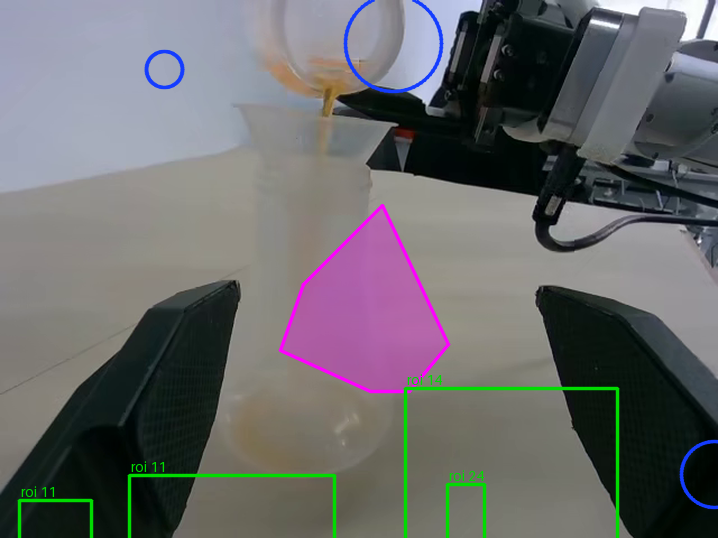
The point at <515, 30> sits 177 mm from the camera.
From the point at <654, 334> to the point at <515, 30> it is 153 mm.
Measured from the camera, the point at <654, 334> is 70 mm away.
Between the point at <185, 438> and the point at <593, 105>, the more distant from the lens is the point at <593, 105>.
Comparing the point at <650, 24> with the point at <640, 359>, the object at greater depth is the point at <650, 24>.
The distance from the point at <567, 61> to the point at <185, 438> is 189 mm.
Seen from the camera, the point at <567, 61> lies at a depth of 176 mm.
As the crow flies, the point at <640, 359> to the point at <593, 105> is 139 mm.
